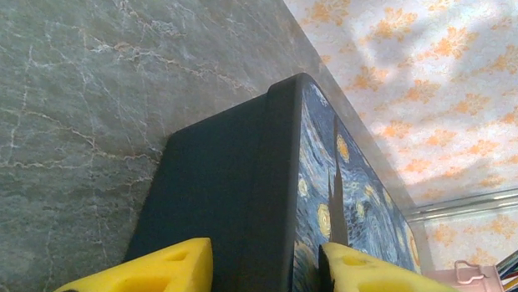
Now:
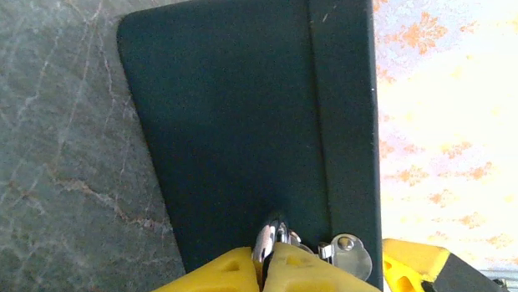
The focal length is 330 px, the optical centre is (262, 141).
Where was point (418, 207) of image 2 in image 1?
[488, 134]
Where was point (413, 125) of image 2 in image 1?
[453, 54]
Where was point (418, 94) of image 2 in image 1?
[447, 20]
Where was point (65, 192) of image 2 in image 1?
out of view
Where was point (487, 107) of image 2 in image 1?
out of view
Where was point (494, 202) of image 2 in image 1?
out of view
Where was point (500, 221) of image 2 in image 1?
out of view
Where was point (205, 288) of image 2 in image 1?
on the gripper
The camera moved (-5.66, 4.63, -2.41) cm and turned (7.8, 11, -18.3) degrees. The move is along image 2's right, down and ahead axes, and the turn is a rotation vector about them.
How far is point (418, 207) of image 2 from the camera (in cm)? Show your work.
Same point in image 1: (488, 134)
Lens distortion: small
With the camera's turn undone = (488, 134) rotated by (-7.8, -11, 18.3) degrees = (394, 233)
Shift in y = 233 - 207 = 26 px
Pixels from centre = 233 - 141 = 92 px
Depth = (focal length · move down - pixels from centre · move ahead) / shift = (330 · 4.63 - 92 · (-2.41)) / 26 = (1527.9 - (-221.72)) / 26 = 1749.62 / 26 = 67.3 cm
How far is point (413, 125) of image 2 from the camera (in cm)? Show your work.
Same point in image 1: (453, 54)
Lens distortion: small
With the camera's turn undone = (453, 54) rotated by (-7.8, -11, 18.3) degrees = (384, 153)
Shift in x = 384 - 413 = -29 px
Pixels from centre = 384 - 262 = 122 px
Depth = (focal length · move right - pixels from centre · move ahead) / shift = (330 · (-5.66) - 122 · (-2.41)) / (-29) = (-1867.8 - (-294.02)) / (-29) = -1573.78 / (-29) = 54.3 cm
